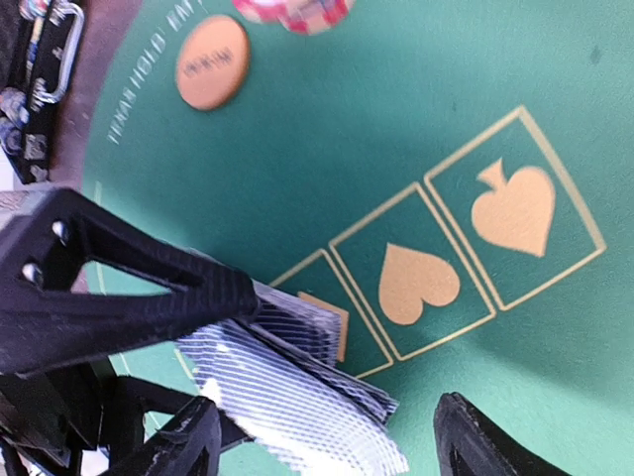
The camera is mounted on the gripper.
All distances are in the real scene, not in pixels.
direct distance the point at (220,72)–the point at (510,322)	164 mm.
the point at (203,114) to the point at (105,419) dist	162 mm.
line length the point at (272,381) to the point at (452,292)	75 mm.
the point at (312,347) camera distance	140 mm.
